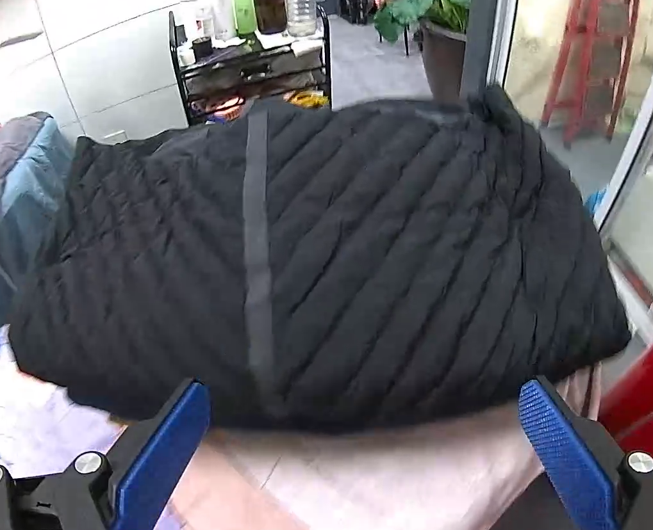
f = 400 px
Q: Pixel (276, 462) and pixel (591, 302): which is further from the camera?
A: Pixel (276, 462).
Q: Pixel (293, 127) and pixel (159, 20): which is further from the camera?
A: Pixel (159, 20).
Q: Pixel (343, 91) and pixel (373, 375): which is further from the camera?
A: Pixel (343, 91).
Q: How far away from the viewer does pixel (339, 521) sit?
A: 13.3 in.
Q: how far away is pixel (339, 521) from pixel (276, 462)
A: 3.7 in.
Q: Checking: how far is pixel (373, 375) from pixel (343, 91)?
A: 112.7 in.
